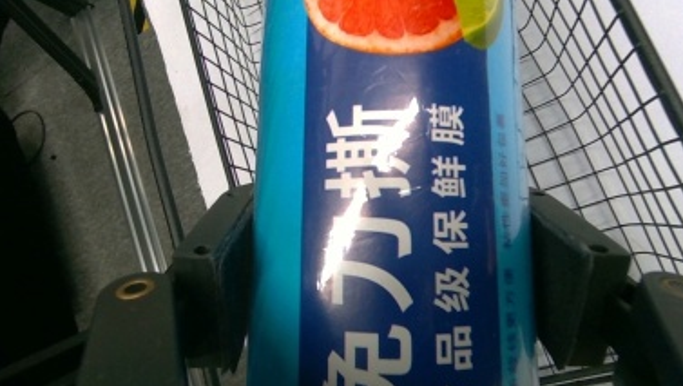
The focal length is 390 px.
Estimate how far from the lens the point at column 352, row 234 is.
66 mm.
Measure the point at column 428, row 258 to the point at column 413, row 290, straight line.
6 mm.
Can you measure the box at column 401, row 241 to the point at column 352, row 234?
8 mm.
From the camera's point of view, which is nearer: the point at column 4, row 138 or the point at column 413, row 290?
The point at column 413, row 290.
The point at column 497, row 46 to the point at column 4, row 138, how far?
1527 mm.
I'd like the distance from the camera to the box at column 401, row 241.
65 mm.
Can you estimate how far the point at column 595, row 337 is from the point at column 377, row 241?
45 mm.
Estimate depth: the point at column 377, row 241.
65 mm.
